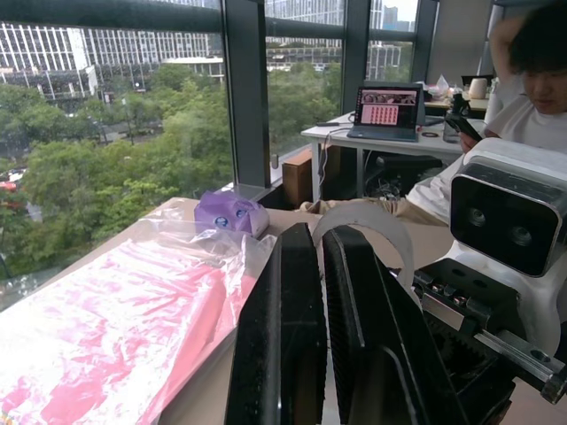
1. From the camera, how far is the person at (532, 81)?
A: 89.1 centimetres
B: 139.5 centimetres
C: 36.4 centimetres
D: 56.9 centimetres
A
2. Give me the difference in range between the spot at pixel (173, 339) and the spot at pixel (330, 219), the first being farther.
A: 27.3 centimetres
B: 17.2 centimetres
A
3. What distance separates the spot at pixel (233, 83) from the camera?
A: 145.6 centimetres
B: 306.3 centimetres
A
